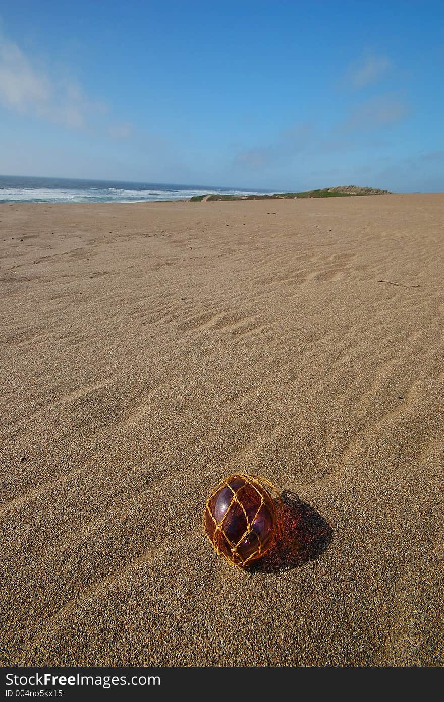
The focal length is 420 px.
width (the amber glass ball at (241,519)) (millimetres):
100
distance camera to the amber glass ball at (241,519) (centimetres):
45.5
